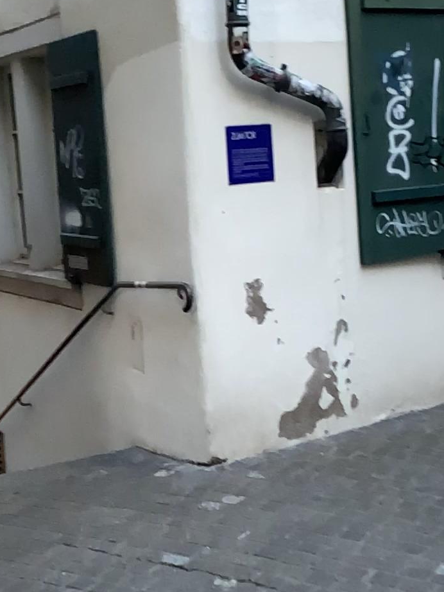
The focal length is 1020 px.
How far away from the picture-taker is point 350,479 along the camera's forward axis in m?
4.54

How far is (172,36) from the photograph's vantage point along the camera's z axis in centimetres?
473

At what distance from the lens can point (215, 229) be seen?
481cm

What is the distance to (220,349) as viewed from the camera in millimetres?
4855

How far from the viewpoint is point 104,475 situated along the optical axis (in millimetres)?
4836

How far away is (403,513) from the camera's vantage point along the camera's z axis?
161 inches

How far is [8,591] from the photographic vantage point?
356cm

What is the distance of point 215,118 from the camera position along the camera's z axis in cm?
477
